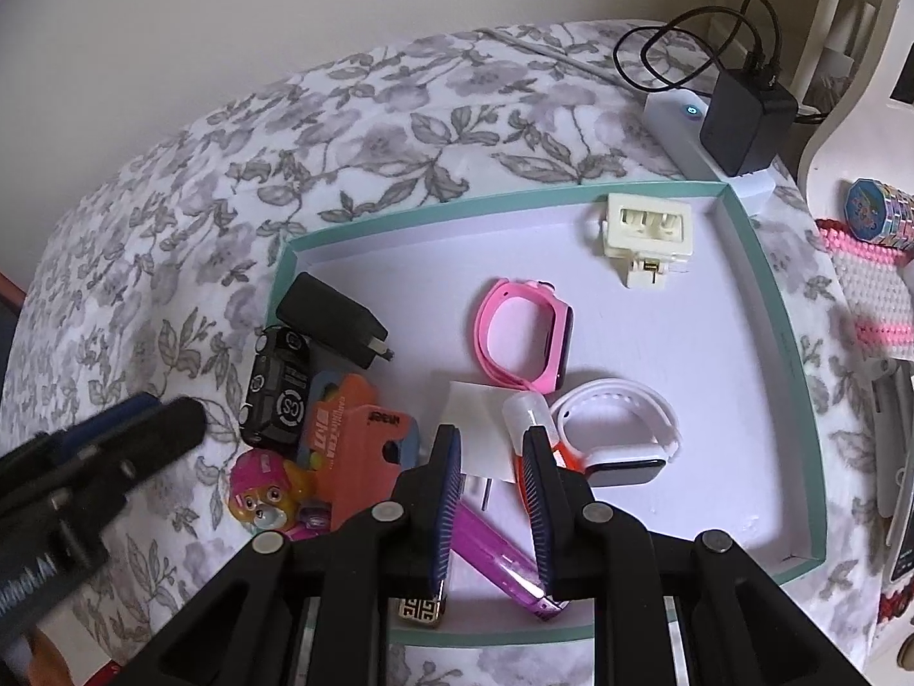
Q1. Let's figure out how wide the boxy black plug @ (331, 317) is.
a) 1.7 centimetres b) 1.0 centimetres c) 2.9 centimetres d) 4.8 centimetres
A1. c)

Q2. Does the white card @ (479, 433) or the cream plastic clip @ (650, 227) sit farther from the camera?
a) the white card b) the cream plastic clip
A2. b)

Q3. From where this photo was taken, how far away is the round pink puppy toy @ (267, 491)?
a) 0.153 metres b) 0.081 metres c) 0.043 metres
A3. a)

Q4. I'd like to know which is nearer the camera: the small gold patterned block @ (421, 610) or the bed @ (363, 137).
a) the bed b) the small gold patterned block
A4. b)

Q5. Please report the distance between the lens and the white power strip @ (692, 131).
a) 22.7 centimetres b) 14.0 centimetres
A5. a)

